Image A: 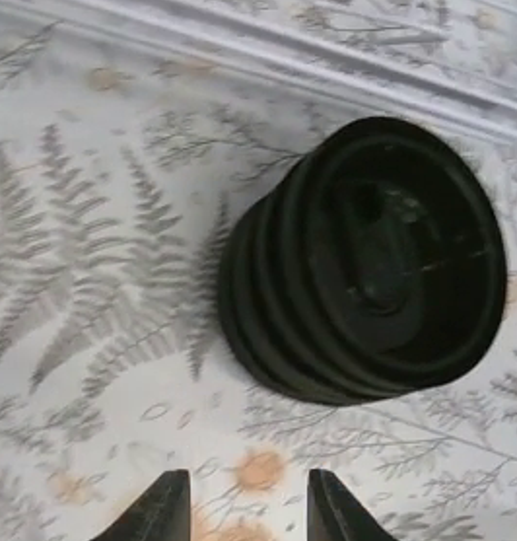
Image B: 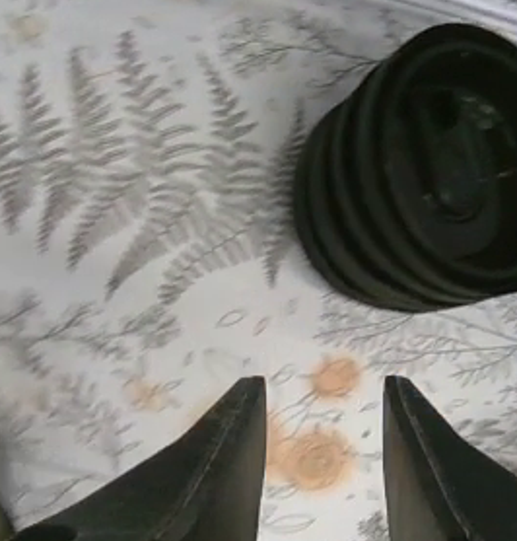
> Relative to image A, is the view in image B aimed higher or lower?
lower
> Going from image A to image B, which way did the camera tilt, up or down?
down
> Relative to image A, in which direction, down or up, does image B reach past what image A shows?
down
